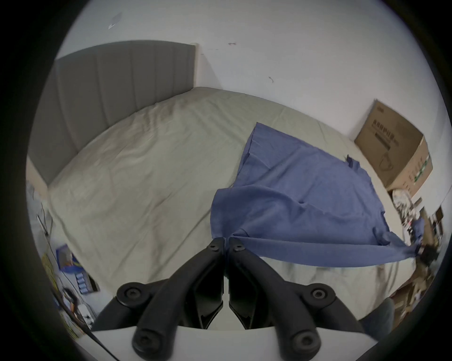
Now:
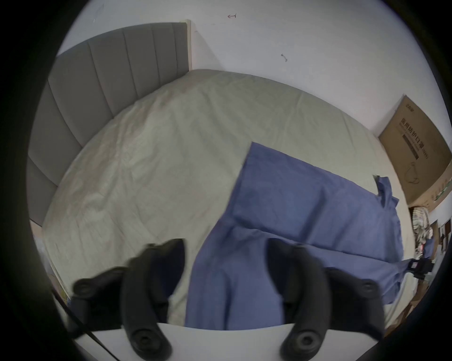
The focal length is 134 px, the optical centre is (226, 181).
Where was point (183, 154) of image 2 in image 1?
[207, 131]
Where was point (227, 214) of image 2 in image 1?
[241, 158]
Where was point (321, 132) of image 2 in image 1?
[298, 130]
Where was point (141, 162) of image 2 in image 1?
[176, 133]
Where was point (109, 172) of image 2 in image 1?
[148, 138]
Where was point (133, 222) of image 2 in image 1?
[175, 162]
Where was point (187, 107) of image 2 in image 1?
[203, 109]
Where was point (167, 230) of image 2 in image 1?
[202, 164]
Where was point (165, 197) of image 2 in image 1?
[199, 149]
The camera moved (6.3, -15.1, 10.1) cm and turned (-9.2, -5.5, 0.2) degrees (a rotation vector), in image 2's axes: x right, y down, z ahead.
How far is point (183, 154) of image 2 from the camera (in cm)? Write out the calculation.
Match in image 1: (207, 131)
Lens distortion: small
Without the rotation = (207, 131) rotated by (9.2, 5.5, -0.2) degrees = (219, 105)
Shift in y = 105 - 154 = -49 px
Pixels from centre = 105 - 181 = -76 px
Depth = (focal length · move down - pixels from centre · move ahead) / shift = (134 · (-15.1) - (-76) · 10.1) / (-49) = (-2023.4 - (-767.6)) / (-49) = -1255.8 / (-49) = 25.6 cm
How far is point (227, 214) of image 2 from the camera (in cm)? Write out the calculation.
Match in image 1: (241, 158)
Lens distortion: small
Without the rotation = (241, 158) rotated by (9.2, 5.5, -0.2) degrees = (255, 134)
Shift in y = 134 - 214 = -80 px
Pixels from centre = 134 - 181 = -47 px
Depth = (focal length · move down - pixels from centre · move ahead) / shift = (134 · (-15.1) - (-47) · 10.1) / (-80) = (-2023.4 - (-474.7)) / (-80) = -1548.7 / (-80) = 19.4 cm
